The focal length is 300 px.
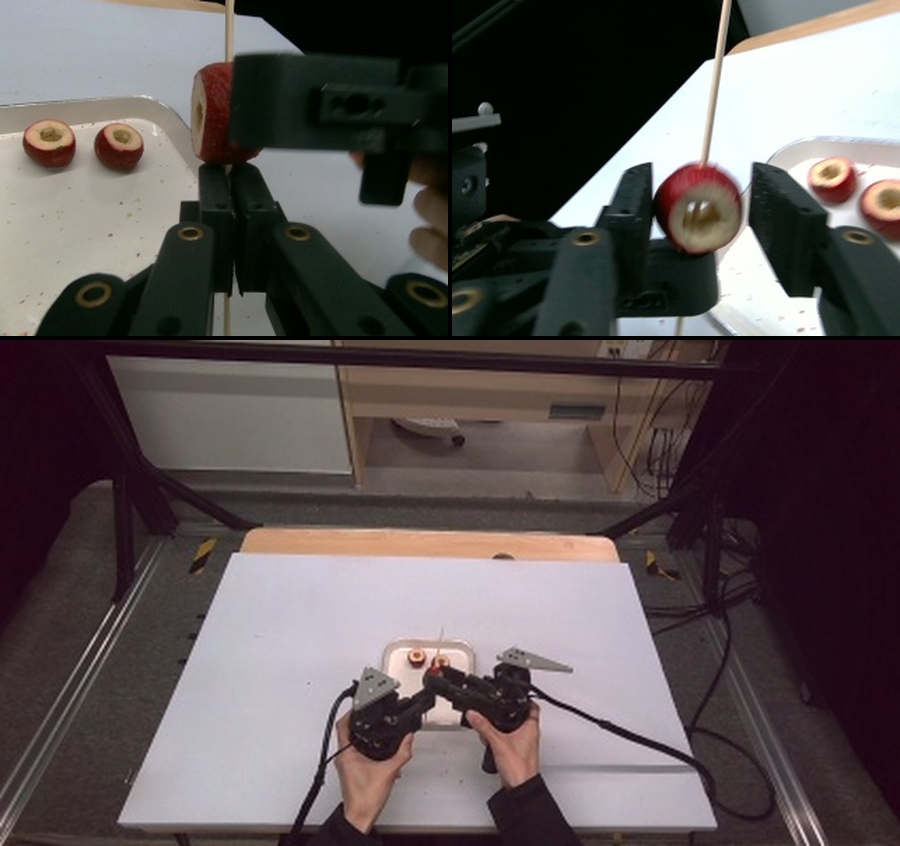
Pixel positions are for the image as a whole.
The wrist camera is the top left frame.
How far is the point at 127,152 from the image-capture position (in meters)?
0.19

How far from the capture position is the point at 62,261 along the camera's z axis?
0.15 m

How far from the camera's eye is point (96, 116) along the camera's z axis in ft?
0.71

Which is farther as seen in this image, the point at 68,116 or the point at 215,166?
the point at 68,116

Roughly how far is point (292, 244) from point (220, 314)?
116mm

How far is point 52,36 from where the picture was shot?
0.905 feet

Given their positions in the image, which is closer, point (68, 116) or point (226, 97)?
point (226, 97)

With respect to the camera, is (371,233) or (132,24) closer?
(371,233)

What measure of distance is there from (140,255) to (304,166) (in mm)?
182

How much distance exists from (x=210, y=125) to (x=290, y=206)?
0.17 meters

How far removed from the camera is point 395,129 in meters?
0.08

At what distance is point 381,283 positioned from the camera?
226 millimetres

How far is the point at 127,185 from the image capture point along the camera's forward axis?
19.2cm

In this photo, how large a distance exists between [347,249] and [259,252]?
18.5 centimetres

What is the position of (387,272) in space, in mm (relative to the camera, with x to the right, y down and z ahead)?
(120, 77, 237)

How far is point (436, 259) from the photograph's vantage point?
13.6 centimetres

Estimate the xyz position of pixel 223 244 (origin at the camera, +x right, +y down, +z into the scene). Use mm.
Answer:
(0, 19, 77)
